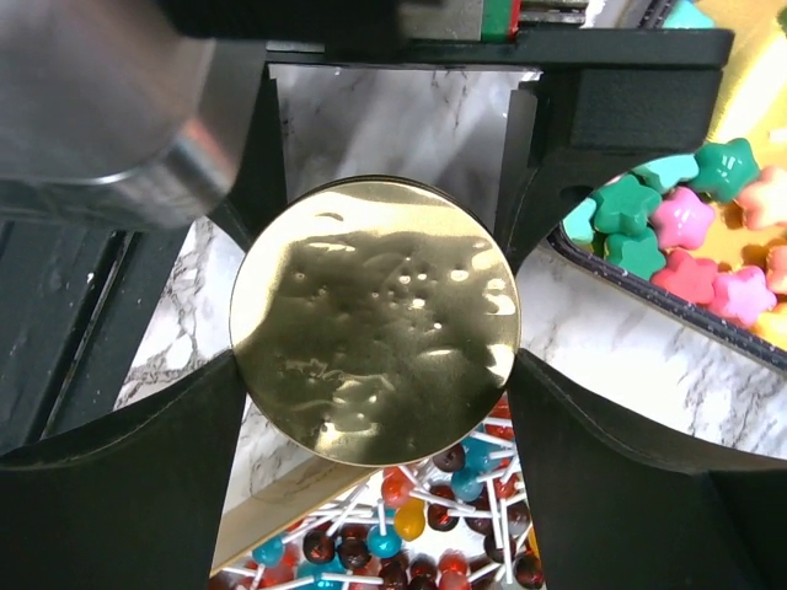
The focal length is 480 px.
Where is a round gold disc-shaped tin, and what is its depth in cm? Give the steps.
Location: (375, 312)
Endpoints: (264, 230), (485, 414)
Size in pixels = √((485 − 264)² + (414 − 230)²) = 288 px
Actual size ≈ 8.0 cm
Depth = focal length × actual size ÷ size in pixels = 480 × 8.0 ÷ 288 = 13.3 cm
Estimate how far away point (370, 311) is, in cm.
13.3
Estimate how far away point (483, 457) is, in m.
0.195
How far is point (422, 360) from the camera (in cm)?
13.4
